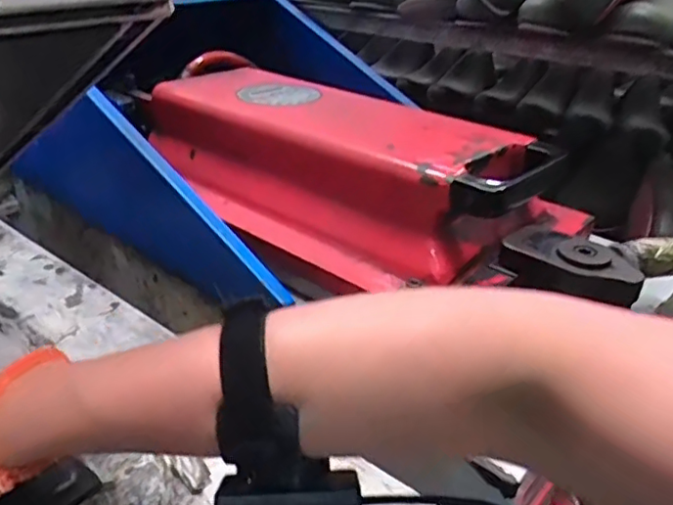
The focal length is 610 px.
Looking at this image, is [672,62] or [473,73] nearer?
[672,62]

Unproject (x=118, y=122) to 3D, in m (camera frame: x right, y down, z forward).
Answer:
(-0.210, -0.125, 0.590)

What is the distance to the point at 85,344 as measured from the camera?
500 millimetres

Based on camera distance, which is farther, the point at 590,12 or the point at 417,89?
the point at 417,89

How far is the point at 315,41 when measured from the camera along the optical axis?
891 mm

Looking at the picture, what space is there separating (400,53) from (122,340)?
3.627 feet

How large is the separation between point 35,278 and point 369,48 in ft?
3.617

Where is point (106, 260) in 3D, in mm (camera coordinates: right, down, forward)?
(-261, 9, 693)

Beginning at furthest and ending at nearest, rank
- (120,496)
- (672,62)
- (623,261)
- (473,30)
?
1. (473,30)
2. (672,62)
3. (623,261)
4. (120,496)

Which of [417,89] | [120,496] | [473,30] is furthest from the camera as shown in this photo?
[417,89]

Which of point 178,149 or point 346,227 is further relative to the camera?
point 178,149

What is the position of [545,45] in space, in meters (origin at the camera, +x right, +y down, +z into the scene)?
(0.247, -0.244, 0.723)

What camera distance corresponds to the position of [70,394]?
0.262 metres

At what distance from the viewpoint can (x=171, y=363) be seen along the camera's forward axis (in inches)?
10.44

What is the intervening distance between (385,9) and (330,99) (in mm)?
261

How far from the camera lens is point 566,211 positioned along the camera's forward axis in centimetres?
65.2

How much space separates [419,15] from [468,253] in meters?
0.449

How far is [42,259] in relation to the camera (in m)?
0.627

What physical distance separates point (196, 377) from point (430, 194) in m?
0.292

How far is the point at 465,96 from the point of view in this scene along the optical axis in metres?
1.197

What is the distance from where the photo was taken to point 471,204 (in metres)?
0.492

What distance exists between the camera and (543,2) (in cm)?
71.1

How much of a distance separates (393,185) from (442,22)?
0.409 meters
